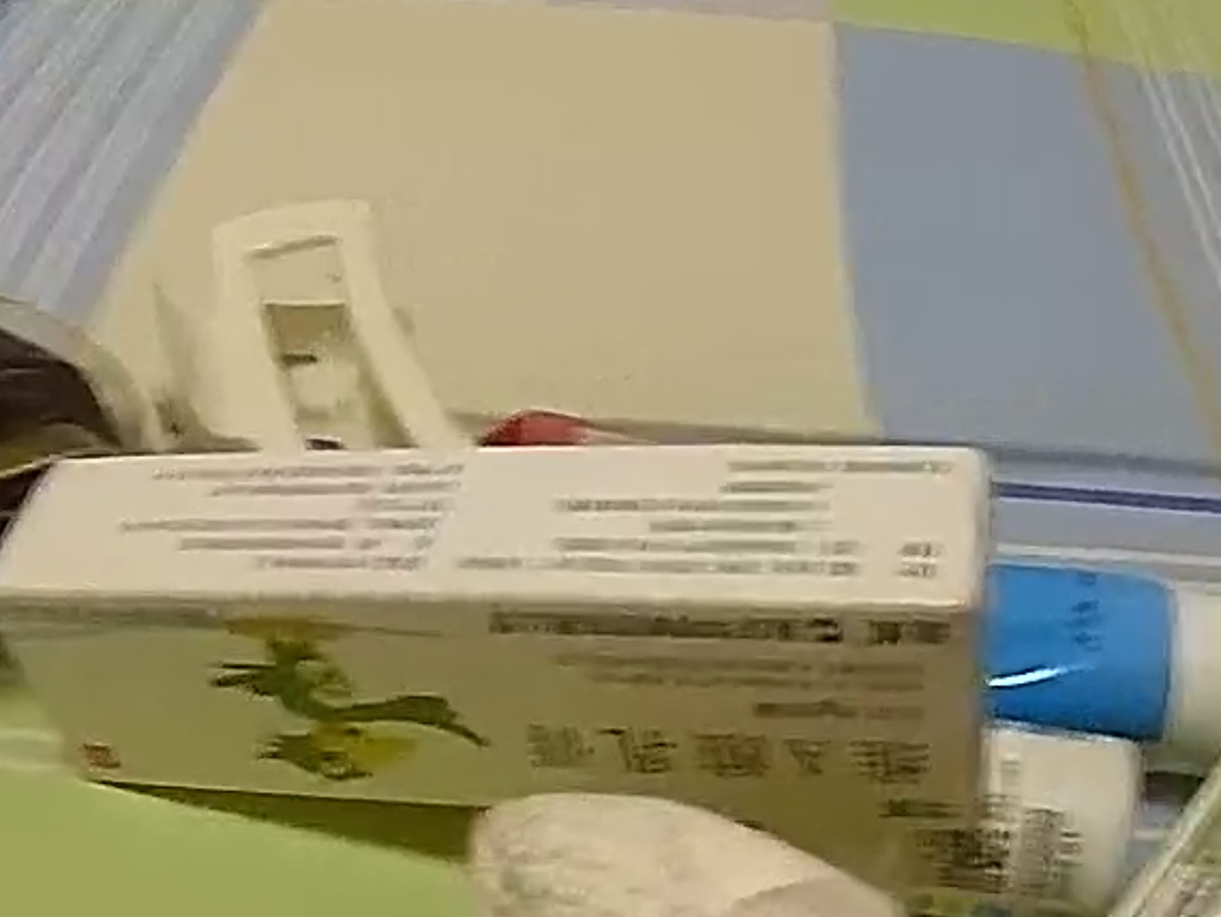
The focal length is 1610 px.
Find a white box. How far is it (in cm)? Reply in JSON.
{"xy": [746, 630], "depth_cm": 17.6}
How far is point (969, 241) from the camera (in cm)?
33.3
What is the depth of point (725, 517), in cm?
18.1
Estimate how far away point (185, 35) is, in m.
0.359
